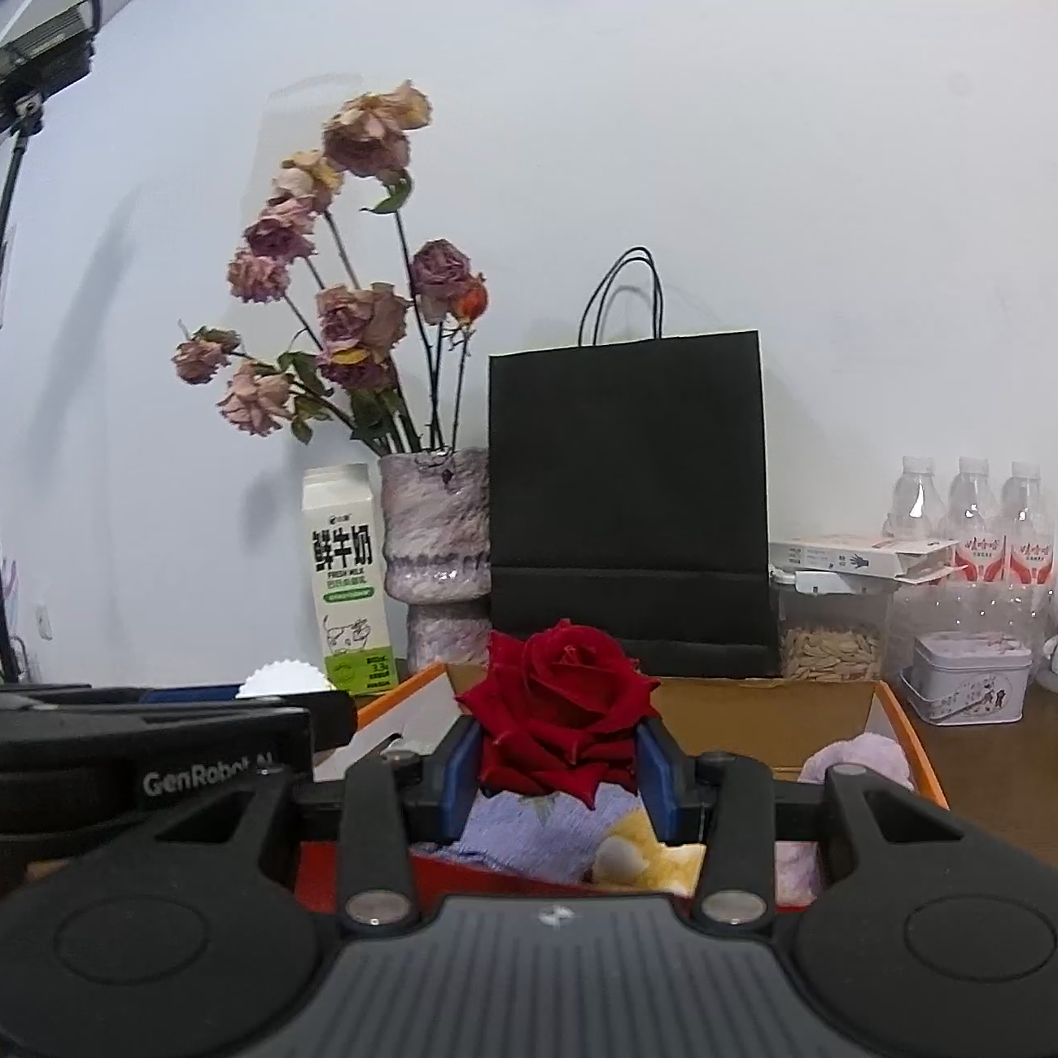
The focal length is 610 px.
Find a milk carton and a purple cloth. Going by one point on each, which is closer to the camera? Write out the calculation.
Milk carton: pixel (346, 570), depth ≈ 57.3 cm
Purple cloth: pixel (545, 839), depth ≈ 29.3 cm
Compare the depths: 29.3 < 57.3
Closer: purple cloth
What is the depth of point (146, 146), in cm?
76.9
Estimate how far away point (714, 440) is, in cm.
47.6
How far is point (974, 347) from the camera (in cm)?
47.4
